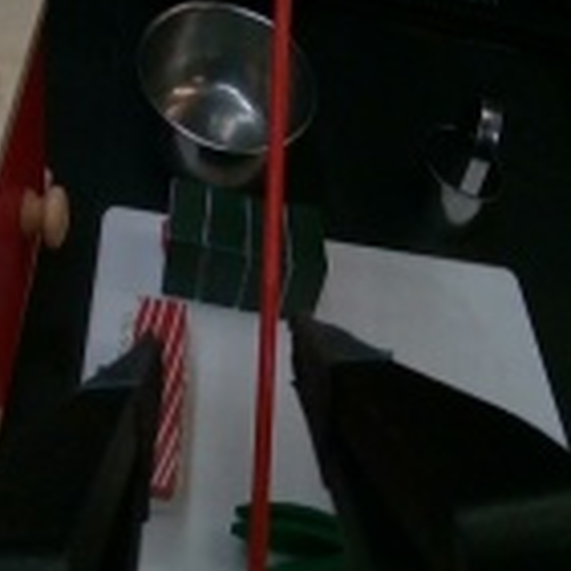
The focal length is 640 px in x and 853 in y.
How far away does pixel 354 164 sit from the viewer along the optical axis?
1.485 feet

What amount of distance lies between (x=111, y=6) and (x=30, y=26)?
21.0cm

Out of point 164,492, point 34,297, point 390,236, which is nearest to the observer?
point 164,492

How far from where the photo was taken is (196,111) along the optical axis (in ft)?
1.44

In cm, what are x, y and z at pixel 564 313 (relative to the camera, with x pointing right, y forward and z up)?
(17.9, 43.0, -1.3)

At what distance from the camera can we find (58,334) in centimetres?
32.9

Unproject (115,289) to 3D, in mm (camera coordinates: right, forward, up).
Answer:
(-96, 351, -2)

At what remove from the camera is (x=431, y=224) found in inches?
17.37

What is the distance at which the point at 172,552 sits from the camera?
28.8 centimetres

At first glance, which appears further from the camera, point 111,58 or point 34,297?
point 111,58

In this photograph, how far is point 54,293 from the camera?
340mm

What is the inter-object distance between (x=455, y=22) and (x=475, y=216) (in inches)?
7.55

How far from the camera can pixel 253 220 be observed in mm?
348

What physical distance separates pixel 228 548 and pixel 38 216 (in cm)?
14.8

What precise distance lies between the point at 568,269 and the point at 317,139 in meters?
0.18

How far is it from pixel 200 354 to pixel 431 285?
155mm

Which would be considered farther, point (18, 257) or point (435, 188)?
point (435, 188)

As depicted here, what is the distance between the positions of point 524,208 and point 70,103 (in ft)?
1.06

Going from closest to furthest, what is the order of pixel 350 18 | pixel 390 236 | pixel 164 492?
pixel 164 492 < pixel 390 236 < pixel 350 18

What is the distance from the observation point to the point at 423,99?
1.676 ft

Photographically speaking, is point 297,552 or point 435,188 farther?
point 435,188

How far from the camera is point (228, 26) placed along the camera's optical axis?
1.467 ft

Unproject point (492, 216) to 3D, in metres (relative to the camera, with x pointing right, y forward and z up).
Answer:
(0.143, 0.460, 0.037)
